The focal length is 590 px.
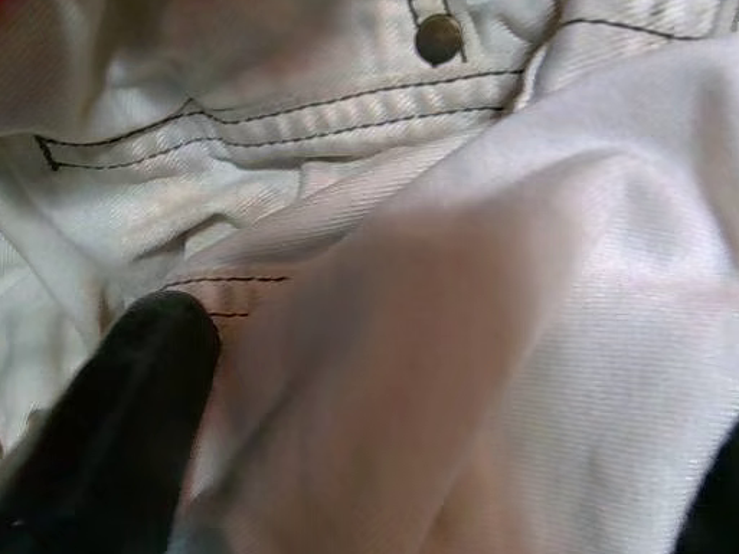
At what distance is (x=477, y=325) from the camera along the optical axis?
0.231ft

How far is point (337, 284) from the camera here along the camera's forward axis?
8.4 cm

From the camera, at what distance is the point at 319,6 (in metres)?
0.092

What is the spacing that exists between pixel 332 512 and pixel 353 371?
0.71 inches

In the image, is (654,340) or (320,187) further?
(320,187)

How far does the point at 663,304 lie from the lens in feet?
0.228

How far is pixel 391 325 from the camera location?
0.250 ft

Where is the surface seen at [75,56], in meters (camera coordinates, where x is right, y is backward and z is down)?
(-0.050, -0.097, -0.037)

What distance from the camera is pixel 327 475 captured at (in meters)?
0.074

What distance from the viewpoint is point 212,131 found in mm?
107

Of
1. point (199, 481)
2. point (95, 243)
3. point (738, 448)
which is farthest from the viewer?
point (95, 243)

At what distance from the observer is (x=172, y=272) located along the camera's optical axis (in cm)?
11.1

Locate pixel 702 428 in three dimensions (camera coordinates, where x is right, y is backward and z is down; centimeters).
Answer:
(3.6, -6.4, 1.7)

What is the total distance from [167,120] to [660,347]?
0.088 metres

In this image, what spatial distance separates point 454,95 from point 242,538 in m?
0.073

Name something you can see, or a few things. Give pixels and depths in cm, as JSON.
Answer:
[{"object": "metal button", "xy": [438, 39], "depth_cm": 9.3}]

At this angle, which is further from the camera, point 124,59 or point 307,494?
point 124,59

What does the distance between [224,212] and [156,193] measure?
0.047 feet
